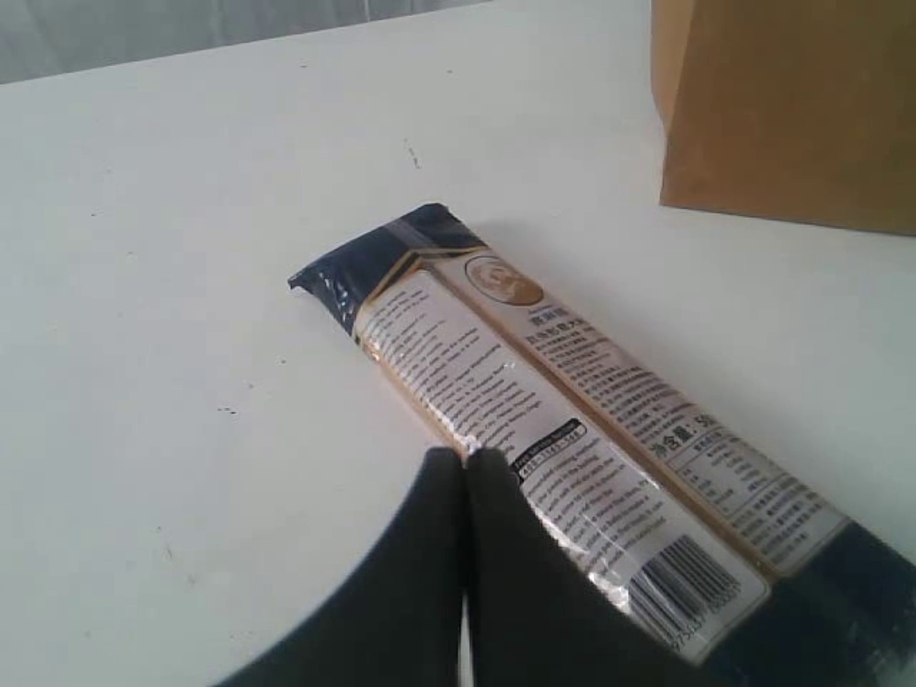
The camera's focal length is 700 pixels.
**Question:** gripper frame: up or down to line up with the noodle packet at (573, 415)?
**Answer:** You'd move down.

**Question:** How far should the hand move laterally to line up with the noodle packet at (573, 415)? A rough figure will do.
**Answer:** Approximately 0.04 metres right.

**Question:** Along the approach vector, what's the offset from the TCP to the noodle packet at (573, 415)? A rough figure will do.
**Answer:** 0.14 metres more.

